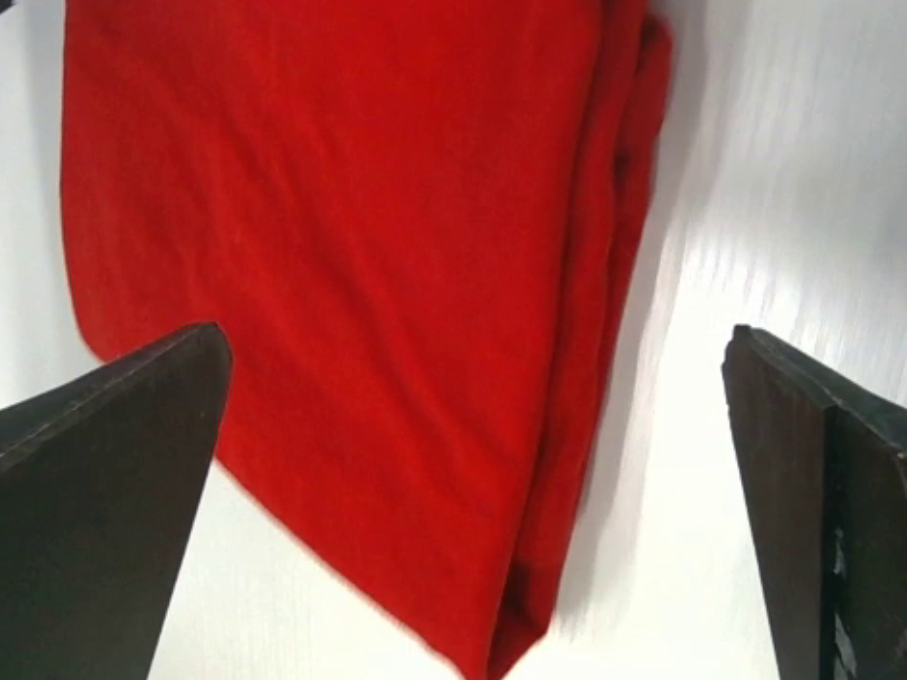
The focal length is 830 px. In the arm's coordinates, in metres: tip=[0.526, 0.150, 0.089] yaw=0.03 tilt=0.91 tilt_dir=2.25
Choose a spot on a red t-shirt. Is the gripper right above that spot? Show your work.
Red t-shirt: pixel (345, 176)
Spot straight below the gripper: (645, 278)
Gap right in the image ≈ -0.090 m
Gap up in the image ≈ 0.021 m
Image right, in the arm's axes = (cos(yaw), sin(yaw)) = (cos(0.03), sin(0.03)) = (1.000, 0.030)
Image up, in the arm's axes = (-sin(yaw), cos(yaw)) = (-0.030, 1.000)
Move = gap right * image right + gap up * image up = -0.090 * (1.000, 0.030) + 0.021 * (-0.030, 1.000) = (-0.091, 0.018) m
New position = tip + move = (0.526, 0.150) + (-0.091, 0.018) = (0.435, 0.168) m
Length of the move = sqrt((-0.091)^2 + 0.018^2) = 0.093 m
Lined up (within 0.02 m)? 0.093 >= 0.02, so no
